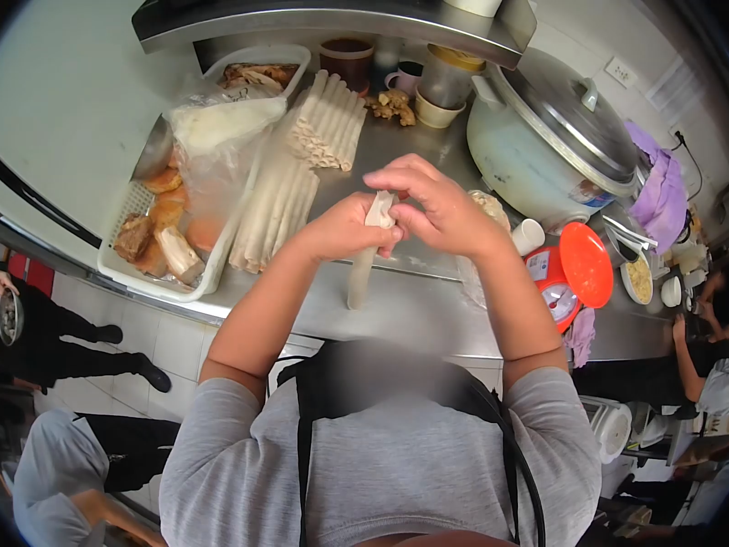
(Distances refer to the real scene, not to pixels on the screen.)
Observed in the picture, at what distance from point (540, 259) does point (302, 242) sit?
48.4 centimetres

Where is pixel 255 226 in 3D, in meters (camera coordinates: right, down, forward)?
(-0.178, -0.077, 0.431)

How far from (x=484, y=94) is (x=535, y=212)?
28.0 cm

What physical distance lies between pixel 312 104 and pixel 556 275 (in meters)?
0.590

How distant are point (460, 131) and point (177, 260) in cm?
70.7

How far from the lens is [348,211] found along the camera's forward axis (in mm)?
261

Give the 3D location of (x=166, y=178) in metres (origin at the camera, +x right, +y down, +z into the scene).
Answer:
(-0.388, -0.187, 0.426)

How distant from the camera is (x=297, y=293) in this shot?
0.292m

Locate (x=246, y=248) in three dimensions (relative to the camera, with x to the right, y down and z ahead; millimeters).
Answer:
(-188, -40, 418)

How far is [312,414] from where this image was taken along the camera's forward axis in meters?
0.196

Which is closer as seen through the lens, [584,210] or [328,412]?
[328,412]

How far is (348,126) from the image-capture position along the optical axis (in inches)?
22.40

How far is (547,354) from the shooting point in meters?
0.294

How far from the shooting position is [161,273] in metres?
0.439

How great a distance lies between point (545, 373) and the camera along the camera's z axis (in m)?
0.245

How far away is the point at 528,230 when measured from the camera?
1.677 feet

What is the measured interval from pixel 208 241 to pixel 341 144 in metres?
0.337

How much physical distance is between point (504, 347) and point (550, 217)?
374mm

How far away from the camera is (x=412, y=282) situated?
52.7 centimetres
